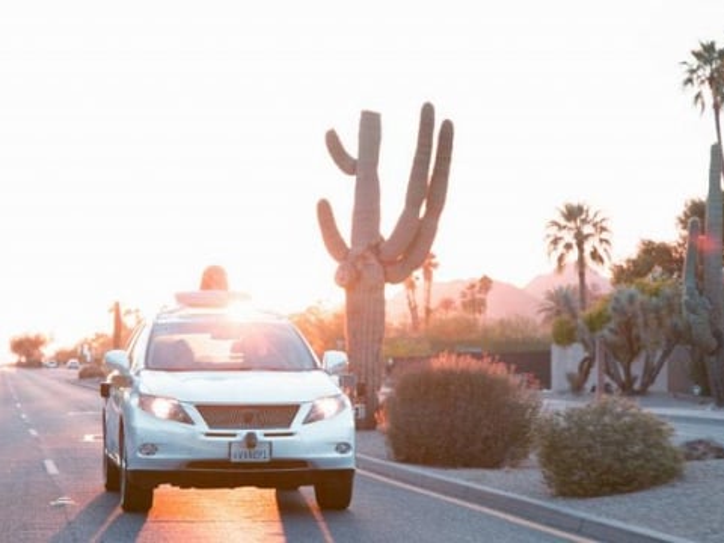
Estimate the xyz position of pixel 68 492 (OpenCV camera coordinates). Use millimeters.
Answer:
(-3057, 2303, 15175)

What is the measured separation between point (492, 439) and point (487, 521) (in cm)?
479

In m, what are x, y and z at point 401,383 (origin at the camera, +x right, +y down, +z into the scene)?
(0.50, 1.40, 18.12)

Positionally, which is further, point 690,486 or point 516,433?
point 516,433

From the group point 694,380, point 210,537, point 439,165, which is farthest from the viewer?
point 694,380

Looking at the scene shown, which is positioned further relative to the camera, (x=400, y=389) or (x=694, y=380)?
(x=694, y=380)

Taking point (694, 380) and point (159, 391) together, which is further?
point (694, 380)

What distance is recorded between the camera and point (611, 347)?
149ft

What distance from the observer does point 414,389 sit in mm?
17836

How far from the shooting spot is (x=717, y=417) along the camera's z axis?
32.5 m

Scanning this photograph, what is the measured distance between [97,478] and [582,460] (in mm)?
6147

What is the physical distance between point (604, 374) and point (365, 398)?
22.2 metres

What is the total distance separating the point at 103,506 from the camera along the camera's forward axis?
1377 centimetres

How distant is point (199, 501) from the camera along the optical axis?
14464 mm

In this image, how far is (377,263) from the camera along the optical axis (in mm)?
25171

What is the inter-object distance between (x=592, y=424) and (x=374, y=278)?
1154 centimetres

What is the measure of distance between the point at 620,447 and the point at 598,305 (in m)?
36.6

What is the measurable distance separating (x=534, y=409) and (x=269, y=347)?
15.2 feet

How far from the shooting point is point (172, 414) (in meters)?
12.3

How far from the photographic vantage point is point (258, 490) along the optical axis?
15457 millimetres

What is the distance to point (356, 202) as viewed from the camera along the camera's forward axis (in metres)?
25.6

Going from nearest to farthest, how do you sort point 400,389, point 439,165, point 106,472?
point 106,472 < point 400,389 < point 439,165

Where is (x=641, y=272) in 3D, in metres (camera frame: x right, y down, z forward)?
(14.24, 0.04, 73.66)
